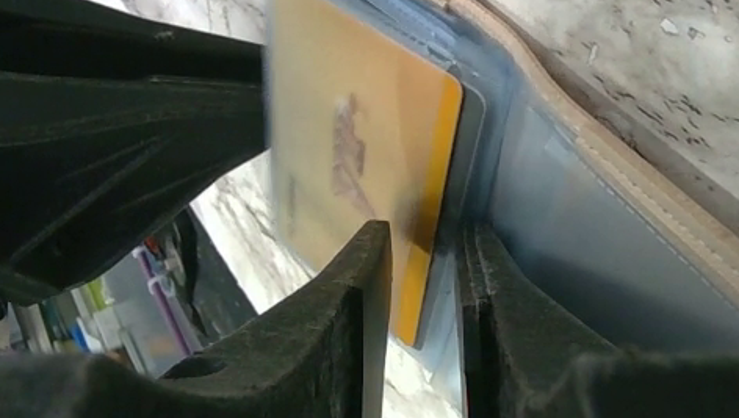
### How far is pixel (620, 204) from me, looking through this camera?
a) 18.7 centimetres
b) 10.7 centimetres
b) 10.7 centimetres

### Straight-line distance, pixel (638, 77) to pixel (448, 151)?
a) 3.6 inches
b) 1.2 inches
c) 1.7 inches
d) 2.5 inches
c) 1.7 inches

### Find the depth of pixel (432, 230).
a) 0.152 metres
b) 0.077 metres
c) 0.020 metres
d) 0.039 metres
a) 0.152 metres

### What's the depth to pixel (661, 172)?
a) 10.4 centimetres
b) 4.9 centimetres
a) 10.4 centimetres

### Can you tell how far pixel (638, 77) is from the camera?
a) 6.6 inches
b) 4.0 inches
b) 4.0 inches

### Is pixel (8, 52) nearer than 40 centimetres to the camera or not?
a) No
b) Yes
b) Yes

